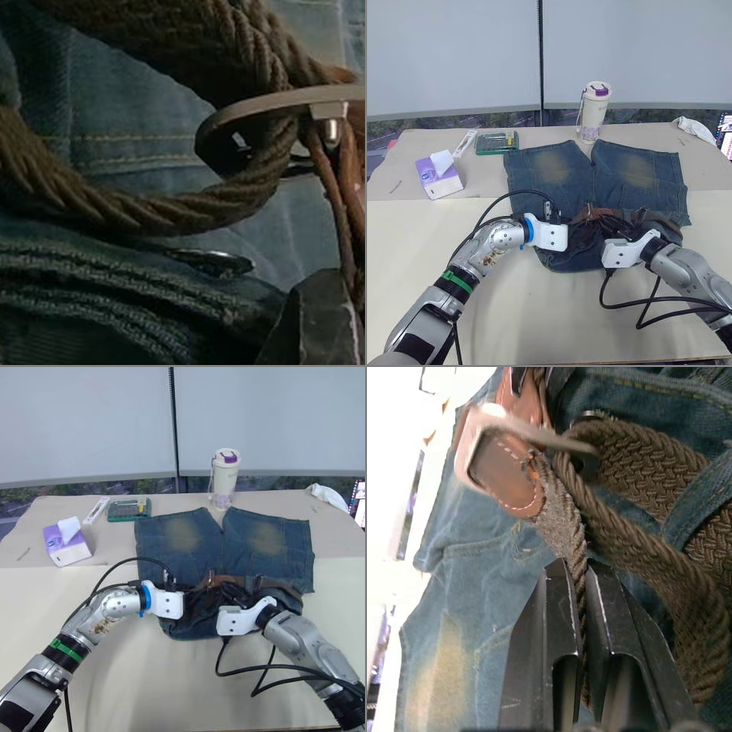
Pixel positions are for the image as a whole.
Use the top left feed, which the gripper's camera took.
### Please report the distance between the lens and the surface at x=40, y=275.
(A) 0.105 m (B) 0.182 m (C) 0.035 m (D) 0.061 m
(A)

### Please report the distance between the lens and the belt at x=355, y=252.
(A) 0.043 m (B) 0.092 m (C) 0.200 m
(B)

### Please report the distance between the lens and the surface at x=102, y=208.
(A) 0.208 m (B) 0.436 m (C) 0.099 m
(C)

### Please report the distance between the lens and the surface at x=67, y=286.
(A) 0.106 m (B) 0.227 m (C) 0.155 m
(A)

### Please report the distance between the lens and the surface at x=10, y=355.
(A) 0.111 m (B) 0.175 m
(A)

